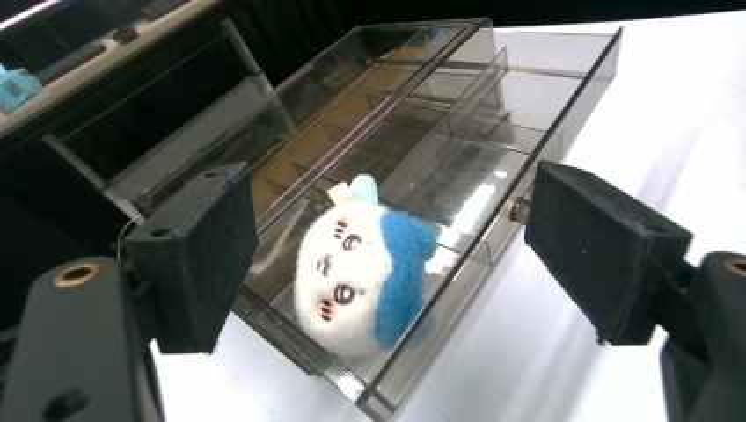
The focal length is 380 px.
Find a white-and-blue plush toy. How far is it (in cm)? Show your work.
Position in the image: (366, 250)
Edge pixels: (309, 335), (411, 217)
Span in the image = √((411 − 309)² + (335 − 217)²) = 156 px
Physical span ≈ 6.2 cm
Depth = focal length × physical span ÷ span in the image = 380 × 6.2 ÷ 156 = 15.1 cm
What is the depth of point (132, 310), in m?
0.061
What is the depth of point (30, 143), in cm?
78.3
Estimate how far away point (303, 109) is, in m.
0.316
